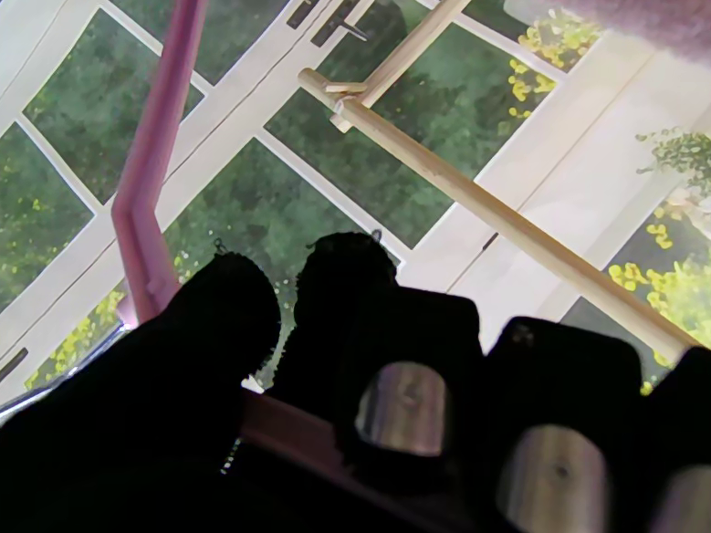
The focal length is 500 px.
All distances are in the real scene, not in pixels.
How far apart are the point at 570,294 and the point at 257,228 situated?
0.302m

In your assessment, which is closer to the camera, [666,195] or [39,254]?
[666,195]

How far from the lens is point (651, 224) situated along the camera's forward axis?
42.9 cm

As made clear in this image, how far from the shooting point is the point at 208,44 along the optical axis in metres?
0.557

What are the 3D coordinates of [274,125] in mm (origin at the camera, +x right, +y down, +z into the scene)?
(-86, -148, 521)

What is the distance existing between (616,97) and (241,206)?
14.43 inches

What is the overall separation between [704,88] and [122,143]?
1.896 ft

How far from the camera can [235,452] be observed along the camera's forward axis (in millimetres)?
74

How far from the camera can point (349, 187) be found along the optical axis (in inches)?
19.45

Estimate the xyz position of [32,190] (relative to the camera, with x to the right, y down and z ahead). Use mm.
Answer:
(-383, -90, 576)

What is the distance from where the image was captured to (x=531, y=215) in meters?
0.457

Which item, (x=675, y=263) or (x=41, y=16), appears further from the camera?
(x=41, y=16)

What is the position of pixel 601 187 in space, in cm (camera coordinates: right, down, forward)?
(21.5, -6.9, 44.4)

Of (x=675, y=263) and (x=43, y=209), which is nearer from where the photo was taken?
(x=675, y=263)

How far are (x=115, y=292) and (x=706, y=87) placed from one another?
594 mm

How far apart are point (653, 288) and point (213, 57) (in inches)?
19.58

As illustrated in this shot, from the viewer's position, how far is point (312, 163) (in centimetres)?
50.4

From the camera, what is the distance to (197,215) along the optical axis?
1.706ft

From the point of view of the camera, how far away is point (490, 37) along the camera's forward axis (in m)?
0.488

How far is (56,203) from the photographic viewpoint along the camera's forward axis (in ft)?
1.849

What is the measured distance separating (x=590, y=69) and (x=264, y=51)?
0.328 meters
